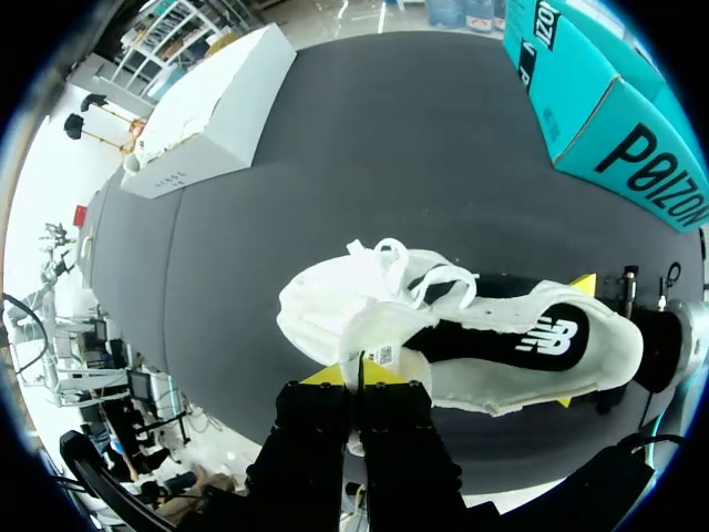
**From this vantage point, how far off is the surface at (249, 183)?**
11.0 in

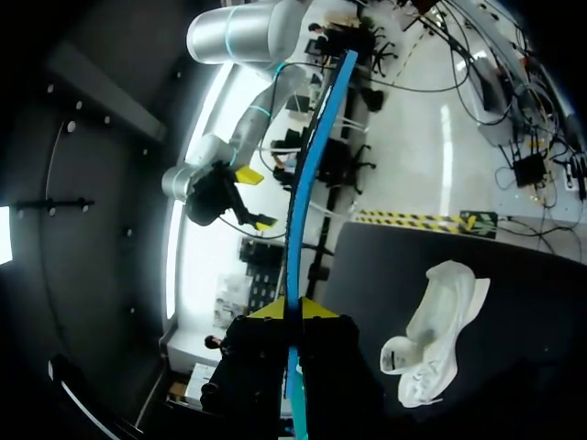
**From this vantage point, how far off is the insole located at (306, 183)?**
3.1 in

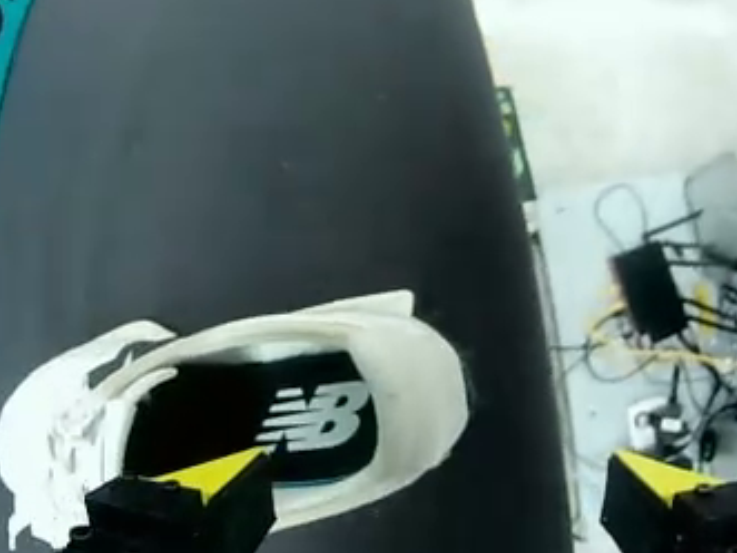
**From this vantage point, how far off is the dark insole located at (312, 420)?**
7.8 in

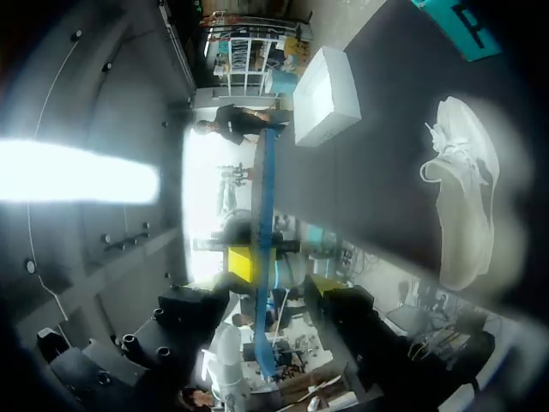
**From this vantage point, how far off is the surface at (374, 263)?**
52.5 in

